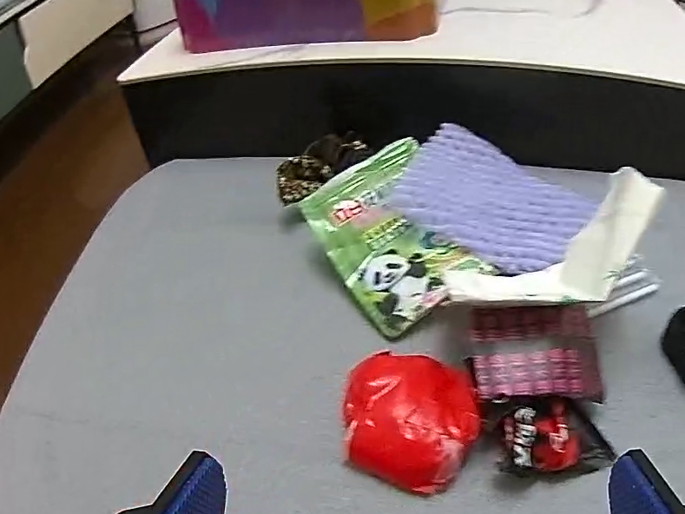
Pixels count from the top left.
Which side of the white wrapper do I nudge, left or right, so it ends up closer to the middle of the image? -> right
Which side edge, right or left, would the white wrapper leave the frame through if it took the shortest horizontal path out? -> right
